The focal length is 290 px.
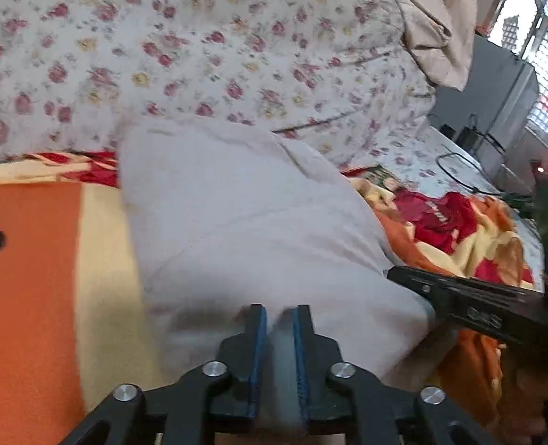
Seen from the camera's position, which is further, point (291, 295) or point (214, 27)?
point (214, 27)

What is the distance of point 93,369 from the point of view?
4.63 inches

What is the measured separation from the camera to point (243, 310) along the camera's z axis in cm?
12.1

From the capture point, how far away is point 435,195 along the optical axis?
47.0 centimetres

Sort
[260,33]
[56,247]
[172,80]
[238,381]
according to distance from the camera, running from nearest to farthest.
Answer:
1. [238,381]
2. [56,247]
3. [172,80]
4. [260,33]

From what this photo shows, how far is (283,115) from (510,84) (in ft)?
3.21

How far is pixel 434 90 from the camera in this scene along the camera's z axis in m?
0.69

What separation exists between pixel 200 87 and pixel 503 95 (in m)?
1.08

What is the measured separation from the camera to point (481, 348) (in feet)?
0.74

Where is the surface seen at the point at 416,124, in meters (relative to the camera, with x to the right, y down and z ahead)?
(0.392, -0.279, 0.708)

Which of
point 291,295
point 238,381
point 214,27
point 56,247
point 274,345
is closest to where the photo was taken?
point 238,381

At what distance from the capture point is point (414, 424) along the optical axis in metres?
0.06

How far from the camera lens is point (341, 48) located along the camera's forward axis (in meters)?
0.52

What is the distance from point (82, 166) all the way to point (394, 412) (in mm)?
372

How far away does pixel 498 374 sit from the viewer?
0.20 meters

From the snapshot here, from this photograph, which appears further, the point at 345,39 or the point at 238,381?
the point at 345,39

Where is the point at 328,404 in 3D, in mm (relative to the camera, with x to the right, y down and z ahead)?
(14, 48, 65)

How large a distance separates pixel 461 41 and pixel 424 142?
0.42 meters

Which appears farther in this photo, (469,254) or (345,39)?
(345,39)

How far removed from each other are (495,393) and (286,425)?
24.2cm

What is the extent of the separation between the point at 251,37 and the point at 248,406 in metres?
0.52

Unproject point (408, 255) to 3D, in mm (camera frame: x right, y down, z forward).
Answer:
(157, 37, 313)

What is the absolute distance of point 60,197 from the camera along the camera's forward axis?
233 mm
